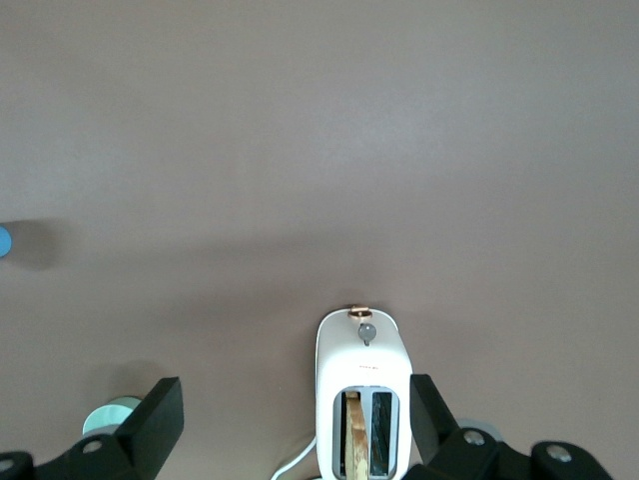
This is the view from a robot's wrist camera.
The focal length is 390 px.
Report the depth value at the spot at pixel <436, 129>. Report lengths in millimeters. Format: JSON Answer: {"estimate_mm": 605}
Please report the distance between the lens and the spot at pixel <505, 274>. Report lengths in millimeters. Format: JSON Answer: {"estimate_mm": 641}
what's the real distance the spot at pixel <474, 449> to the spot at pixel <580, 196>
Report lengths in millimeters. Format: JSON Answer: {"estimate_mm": 650}
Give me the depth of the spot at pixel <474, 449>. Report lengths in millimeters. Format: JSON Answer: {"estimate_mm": 99}
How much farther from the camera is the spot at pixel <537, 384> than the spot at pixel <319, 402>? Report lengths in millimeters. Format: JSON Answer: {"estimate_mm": 150}
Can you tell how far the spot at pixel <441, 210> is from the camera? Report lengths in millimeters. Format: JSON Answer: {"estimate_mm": 627}
